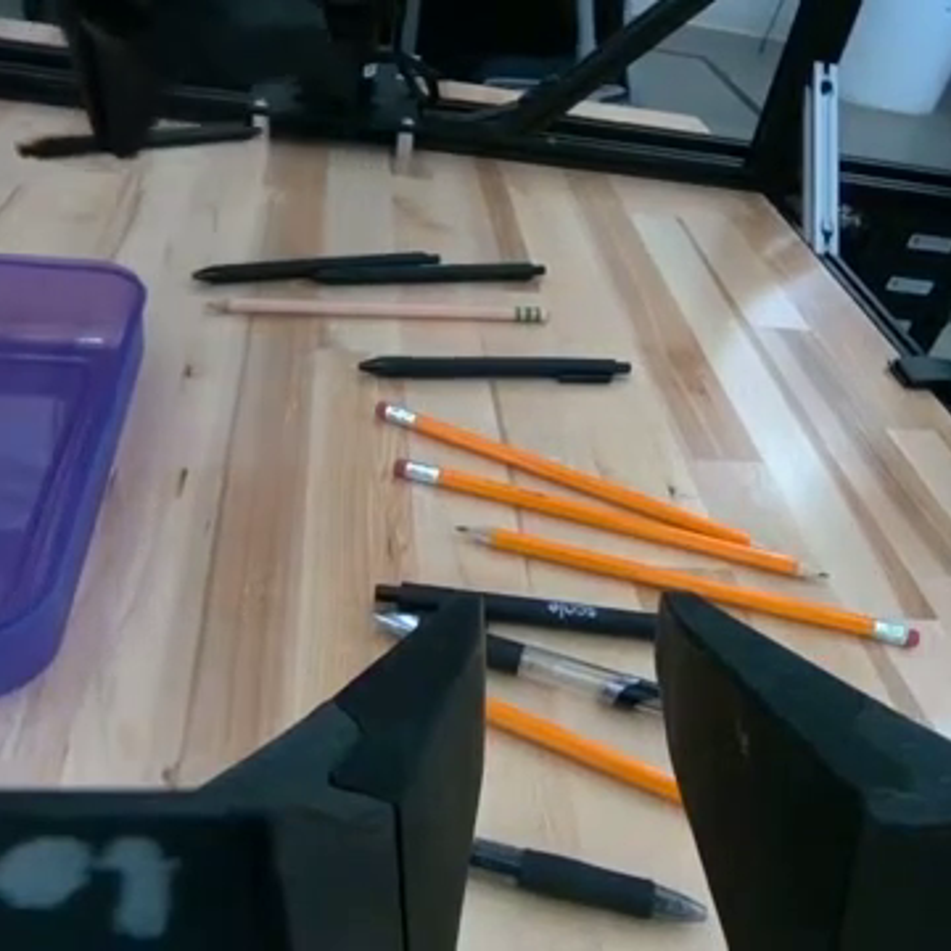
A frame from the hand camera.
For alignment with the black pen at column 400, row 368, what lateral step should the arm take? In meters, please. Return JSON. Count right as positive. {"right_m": -0.062}
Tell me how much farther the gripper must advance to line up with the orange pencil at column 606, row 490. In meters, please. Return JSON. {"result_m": 0.261}
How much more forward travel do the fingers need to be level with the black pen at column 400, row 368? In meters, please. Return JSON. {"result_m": 0.322}
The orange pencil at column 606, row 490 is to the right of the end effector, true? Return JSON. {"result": true}
